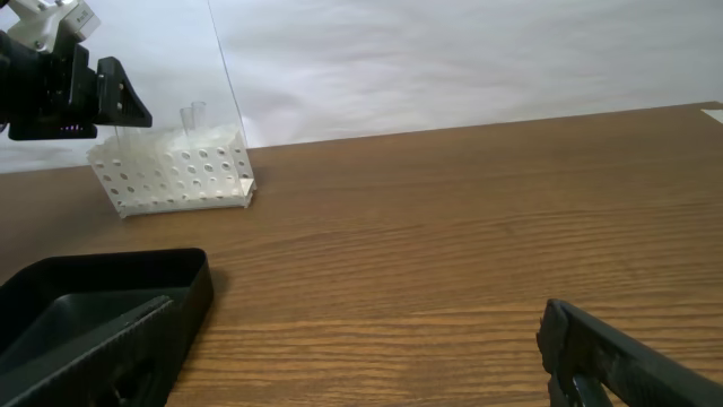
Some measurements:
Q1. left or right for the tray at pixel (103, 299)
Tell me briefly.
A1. Easy: left.

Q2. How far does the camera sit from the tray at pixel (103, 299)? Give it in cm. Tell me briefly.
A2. 35.8 centimeters.

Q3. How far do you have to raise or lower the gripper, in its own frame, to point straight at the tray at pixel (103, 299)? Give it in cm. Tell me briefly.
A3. It's 17.5 centimeters down in the gripper's frame.

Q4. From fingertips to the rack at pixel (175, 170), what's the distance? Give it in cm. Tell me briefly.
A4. approx 42.7 centimeters

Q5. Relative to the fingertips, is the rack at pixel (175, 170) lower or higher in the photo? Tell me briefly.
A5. In the photo, the rack at pixel (175, 170) appears higher than the fingertips.

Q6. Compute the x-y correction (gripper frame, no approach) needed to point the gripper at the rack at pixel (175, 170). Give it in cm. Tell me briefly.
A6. Move 23.3 centimeters left and 10.1 centimeters down.

